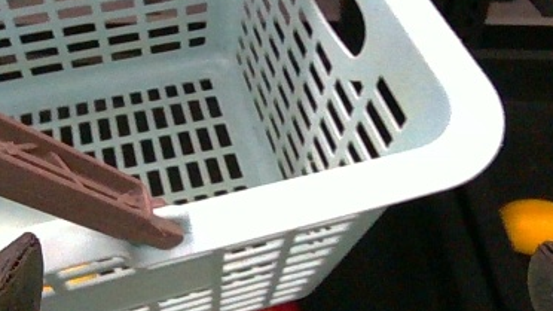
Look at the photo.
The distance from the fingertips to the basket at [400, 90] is 15.6 centimetres.
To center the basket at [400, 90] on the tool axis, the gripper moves 5.8 centimetres to the right and 3.8 centimetres down.
